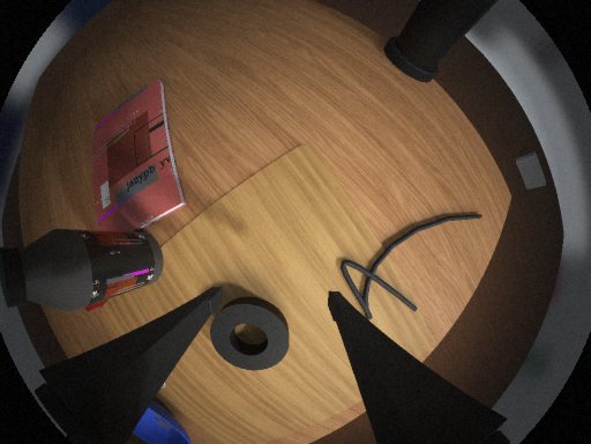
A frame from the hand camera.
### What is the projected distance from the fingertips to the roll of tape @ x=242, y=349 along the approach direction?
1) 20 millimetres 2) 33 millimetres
2) 33 millimetres

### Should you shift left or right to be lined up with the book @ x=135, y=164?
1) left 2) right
1) left

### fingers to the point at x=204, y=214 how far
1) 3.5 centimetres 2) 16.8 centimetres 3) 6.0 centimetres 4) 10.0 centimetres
4) 10.0 centimetres

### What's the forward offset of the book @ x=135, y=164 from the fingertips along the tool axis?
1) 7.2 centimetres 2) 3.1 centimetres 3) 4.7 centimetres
3) 4.7 centimetres

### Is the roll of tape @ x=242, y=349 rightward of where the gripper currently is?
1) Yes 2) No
2) No

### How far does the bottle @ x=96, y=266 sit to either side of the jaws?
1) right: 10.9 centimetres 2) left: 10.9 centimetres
2) left: 10.9 centimetres

